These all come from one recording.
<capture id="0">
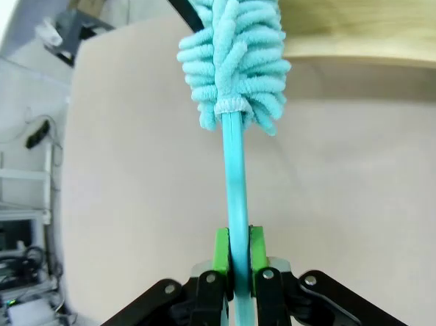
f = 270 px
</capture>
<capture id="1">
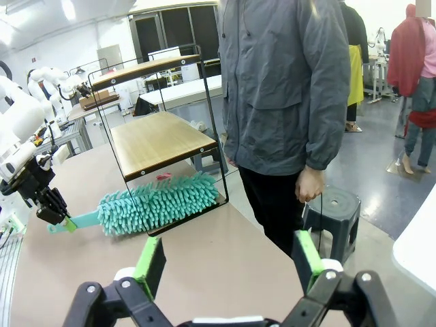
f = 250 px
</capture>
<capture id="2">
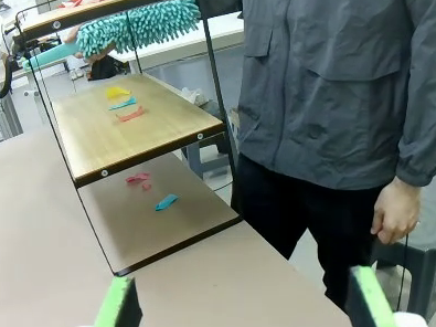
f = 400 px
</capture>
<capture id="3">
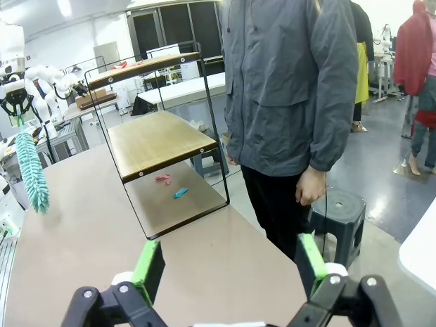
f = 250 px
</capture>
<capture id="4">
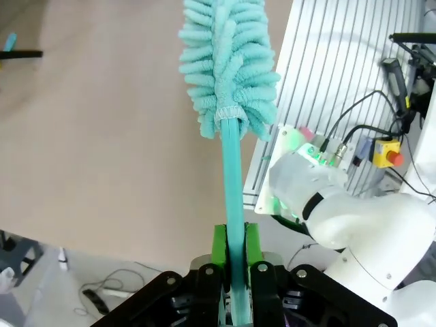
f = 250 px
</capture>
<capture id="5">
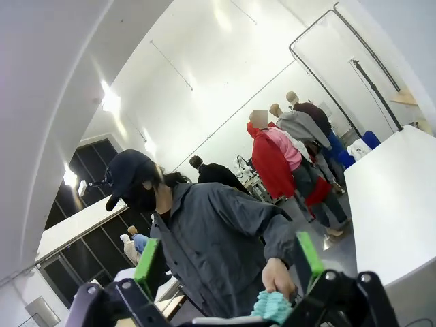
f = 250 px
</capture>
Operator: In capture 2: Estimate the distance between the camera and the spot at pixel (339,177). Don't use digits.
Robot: Sixty-five centimetres
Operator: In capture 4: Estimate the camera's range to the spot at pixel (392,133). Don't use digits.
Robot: Sixty-one centimetres
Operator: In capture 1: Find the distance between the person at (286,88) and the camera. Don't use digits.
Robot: Fifty-eight centimetres
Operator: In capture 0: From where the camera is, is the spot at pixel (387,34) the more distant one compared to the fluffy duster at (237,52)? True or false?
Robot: True
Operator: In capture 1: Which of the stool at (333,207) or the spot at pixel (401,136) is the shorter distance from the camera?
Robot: The stool at (333,207)
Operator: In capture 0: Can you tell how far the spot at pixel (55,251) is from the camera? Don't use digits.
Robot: One hundred sixty-four centimetres
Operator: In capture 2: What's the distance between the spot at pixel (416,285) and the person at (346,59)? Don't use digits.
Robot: Eighty-four centimetres
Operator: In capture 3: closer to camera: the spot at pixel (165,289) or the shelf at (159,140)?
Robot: The spot at pixel (165,289)
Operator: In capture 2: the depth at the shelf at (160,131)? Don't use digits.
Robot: Fifty-two centimetres
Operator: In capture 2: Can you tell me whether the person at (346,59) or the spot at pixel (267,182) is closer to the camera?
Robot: The person at (346,59)
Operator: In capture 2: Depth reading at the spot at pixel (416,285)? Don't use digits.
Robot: One hundred six centimetres
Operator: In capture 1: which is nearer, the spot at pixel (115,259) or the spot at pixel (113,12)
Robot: The spot at pixel (115,259)
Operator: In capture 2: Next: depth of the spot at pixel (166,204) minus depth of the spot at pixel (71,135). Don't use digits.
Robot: Nine centimetres
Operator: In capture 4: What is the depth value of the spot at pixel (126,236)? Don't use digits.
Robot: Forty-seven centimetres
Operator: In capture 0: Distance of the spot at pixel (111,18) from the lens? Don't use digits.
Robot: One hundred seventy centimetres
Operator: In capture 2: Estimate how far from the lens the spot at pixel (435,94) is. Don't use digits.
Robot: Forty-seven centimetres
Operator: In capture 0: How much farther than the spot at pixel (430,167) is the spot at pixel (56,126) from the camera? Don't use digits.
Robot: One hundred forty-eight centimetres
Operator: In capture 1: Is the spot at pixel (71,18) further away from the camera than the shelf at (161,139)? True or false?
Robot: True
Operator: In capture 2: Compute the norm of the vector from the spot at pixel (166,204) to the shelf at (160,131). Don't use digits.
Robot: Eighteen centimetres
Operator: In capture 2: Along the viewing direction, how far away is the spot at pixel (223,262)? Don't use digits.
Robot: Fifty-two centimetres
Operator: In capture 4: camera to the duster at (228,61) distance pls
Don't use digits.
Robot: Twelve centimetres
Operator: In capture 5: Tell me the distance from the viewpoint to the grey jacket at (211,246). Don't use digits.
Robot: Eighty-one centimetres
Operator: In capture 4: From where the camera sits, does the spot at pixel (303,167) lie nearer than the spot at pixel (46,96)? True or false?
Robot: False
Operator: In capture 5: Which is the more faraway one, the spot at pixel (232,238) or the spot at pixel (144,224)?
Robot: The spot at pixel (144,224)
